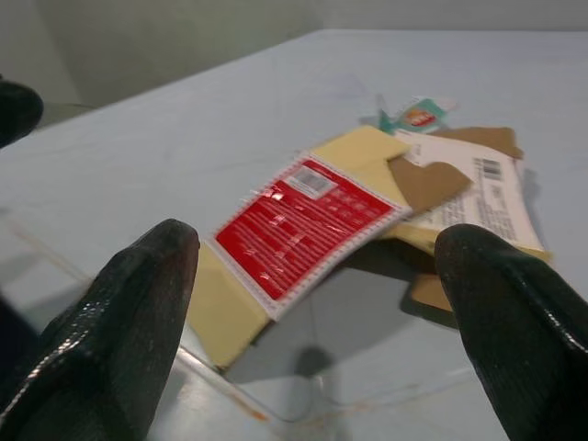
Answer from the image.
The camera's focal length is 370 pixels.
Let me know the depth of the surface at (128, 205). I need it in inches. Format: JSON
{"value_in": 11.4}
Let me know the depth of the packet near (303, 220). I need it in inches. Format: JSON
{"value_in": 7.9}
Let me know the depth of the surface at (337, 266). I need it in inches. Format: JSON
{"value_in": 8.5}
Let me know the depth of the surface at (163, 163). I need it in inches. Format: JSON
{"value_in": 13.4}
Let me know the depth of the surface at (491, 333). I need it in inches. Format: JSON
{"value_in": 3.0}
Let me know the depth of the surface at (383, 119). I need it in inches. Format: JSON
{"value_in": 13.7}
